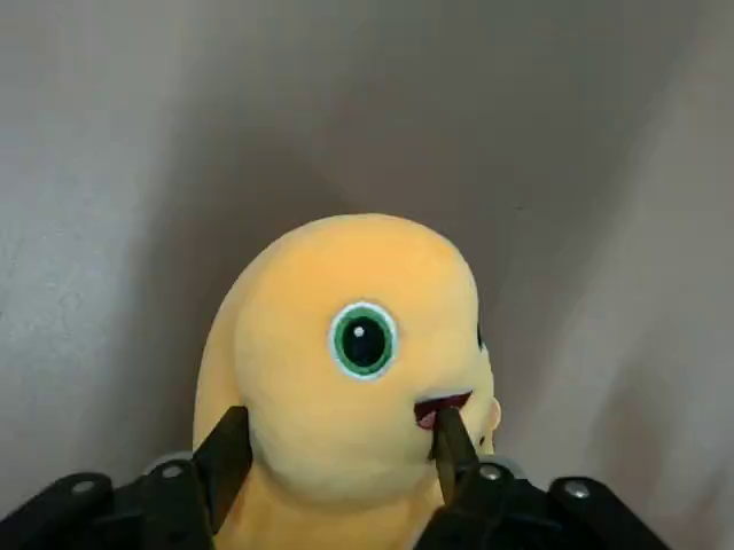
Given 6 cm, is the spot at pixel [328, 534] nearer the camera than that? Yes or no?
no
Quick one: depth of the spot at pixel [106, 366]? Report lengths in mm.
221 mm
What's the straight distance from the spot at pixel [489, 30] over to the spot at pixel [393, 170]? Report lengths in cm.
8.4 cm
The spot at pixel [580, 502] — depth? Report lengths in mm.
92 mm
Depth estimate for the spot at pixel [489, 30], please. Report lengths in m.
0.221 m
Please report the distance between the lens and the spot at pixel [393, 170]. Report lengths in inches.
9.0 in
